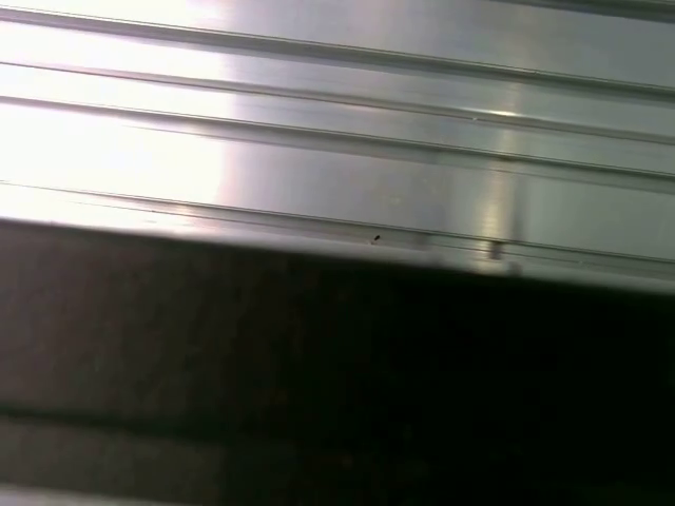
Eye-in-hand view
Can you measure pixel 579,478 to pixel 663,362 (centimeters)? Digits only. 5.8
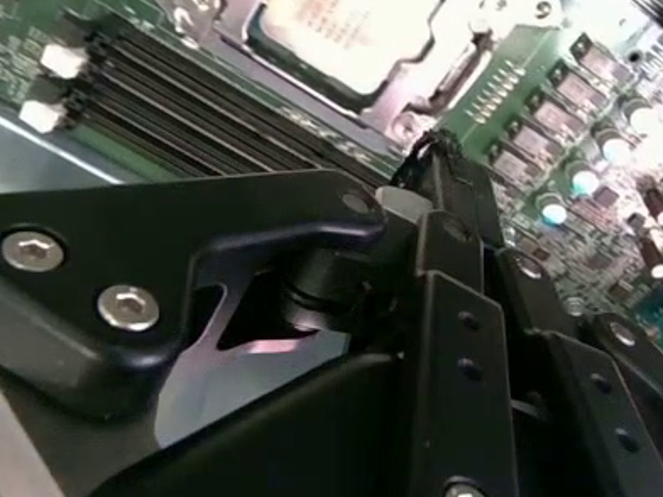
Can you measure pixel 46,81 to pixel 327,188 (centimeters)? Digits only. 12.6
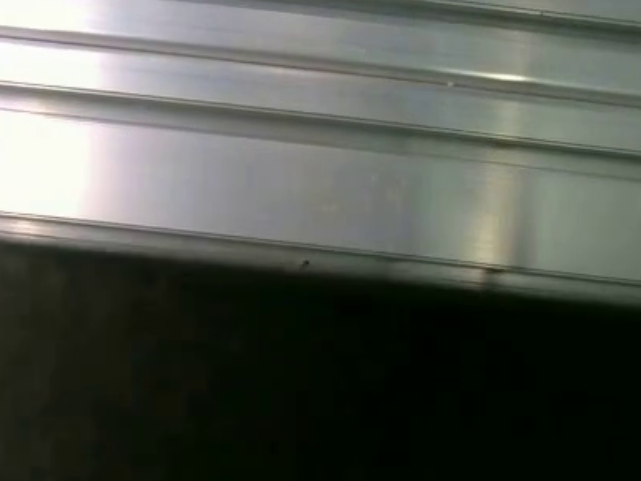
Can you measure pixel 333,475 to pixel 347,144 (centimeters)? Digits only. 10.7
